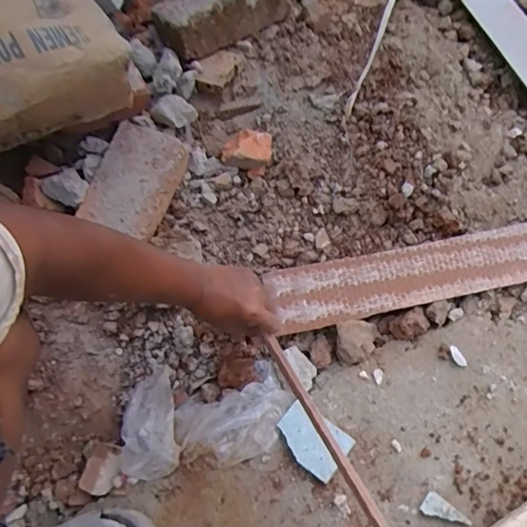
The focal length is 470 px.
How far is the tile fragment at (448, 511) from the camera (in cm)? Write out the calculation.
Endpoints: (429, 491), (471, 525)
Real size ≈ 6.8 cm
Size in pixels = √((471 - 429)² + (525 - 491)²) = 54 px
Depth = focal length · real size / size in pixels = 470 · 6.8 / 54 = 59.2 cm
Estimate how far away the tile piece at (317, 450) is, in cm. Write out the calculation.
Endpoints: (276, 424), (337, 468)
Real size ≈ 10.0 cm
Size in pixels = √((337 - 276)² + (468 - 424)²) = 75 px
Depth = focal length · real size / size in pixels = 470 · 10.0 / 75 = 62.7 cm
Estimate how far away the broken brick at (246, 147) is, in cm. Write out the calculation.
Endpoints: (221, 151), (272, 150)
Real size ≈ 8.1 cm
Size in pixels = √((272 - 221)² + (151 - 150)²) = 51 px
Depth = focal length · real size / size in pixels = 470 · 8.1 / 51 = 74.6 cm
